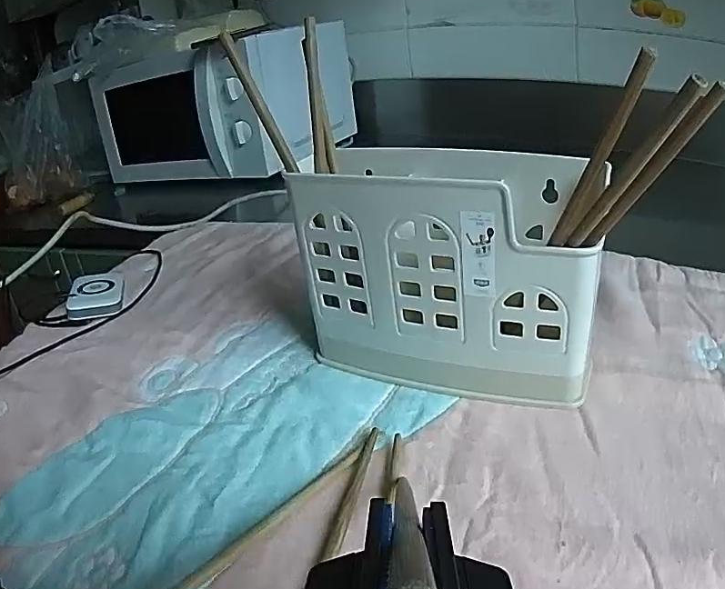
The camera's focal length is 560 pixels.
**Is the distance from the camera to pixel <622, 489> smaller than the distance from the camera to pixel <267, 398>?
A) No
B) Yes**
B) Yes

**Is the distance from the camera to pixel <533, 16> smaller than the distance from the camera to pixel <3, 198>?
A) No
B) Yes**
B) Yes

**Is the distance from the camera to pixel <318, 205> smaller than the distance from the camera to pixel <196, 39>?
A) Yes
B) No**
A) Yes

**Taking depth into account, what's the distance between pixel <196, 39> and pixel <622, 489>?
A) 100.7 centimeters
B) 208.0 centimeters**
A) 100.7 centimeters

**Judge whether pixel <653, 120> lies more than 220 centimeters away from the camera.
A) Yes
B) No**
B) No

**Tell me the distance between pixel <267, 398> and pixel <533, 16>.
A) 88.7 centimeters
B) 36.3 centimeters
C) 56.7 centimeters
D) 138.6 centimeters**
A) 88.7 centimeters

